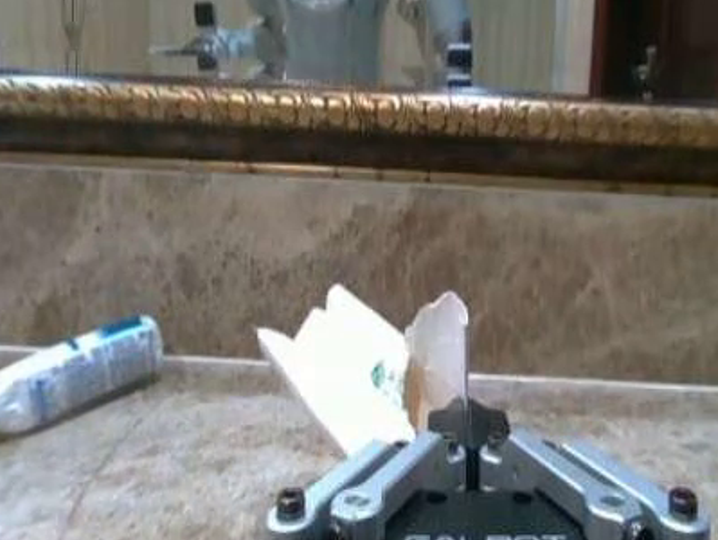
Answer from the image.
Q1. Along the viewing direction, how far away is pixel 184,281 (cm)? Number only.
A1. 52.3

Q2. Depth reading at pixel 74,240 (cm)? Number only.
A2. 53.2

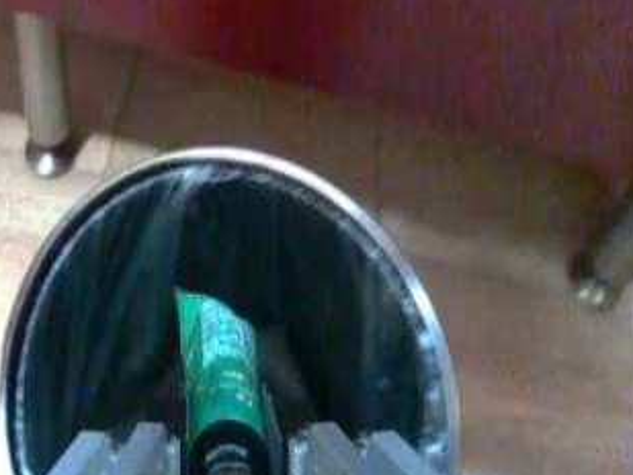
Q3. Along the viewing direction, how far away is pixel 128,97 (cm)? Number only.
A3. 78.1

Q4. Depth reading at pixel 158,117 (cm)? Number only.
A4. 77.7

